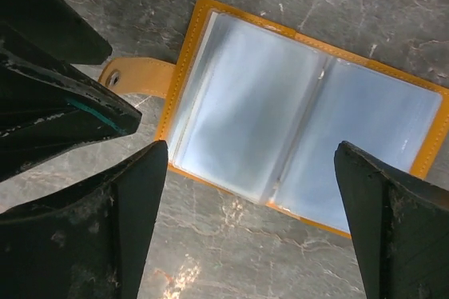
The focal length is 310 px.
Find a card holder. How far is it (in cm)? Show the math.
Position in the image: (264, 102)
Edge pixels: (140, 64), (425, 174)
Apparent size = √((425 - 140)² + (174 - 64)²) = 305 px
Real size ≈ 17.5 cm
Distance = focal length × real size / apparent size = 310 × 17.5 / 305 = 17.8 cm
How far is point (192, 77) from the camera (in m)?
0.18
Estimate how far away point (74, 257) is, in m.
0.07
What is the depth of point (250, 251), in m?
0.21
